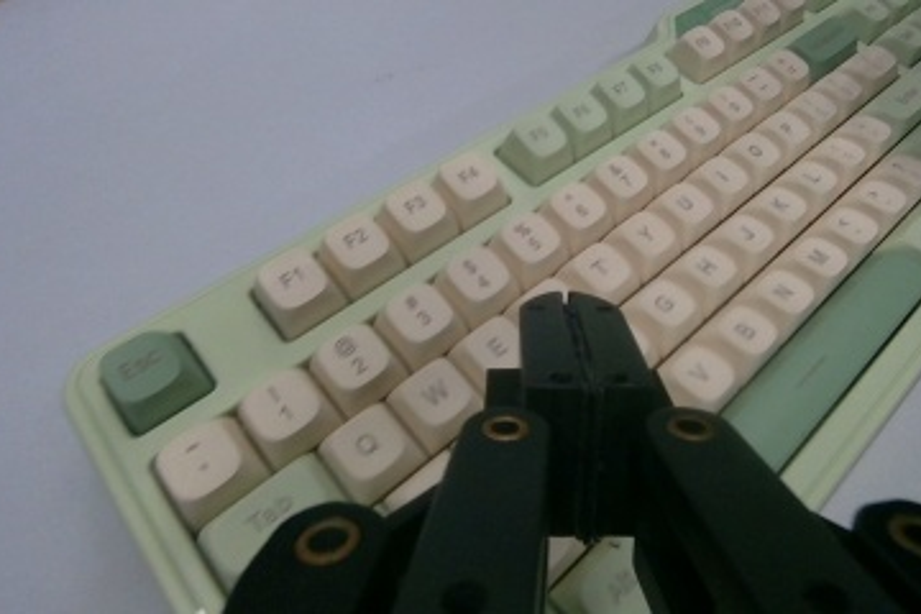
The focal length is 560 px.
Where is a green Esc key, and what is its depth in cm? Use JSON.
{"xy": [154, 377], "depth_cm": 12.2}
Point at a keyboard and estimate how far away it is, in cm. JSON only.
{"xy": [748, 185], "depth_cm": 17.6}
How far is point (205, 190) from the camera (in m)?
0.208
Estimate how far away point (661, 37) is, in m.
0.226
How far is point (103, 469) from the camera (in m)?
0.121
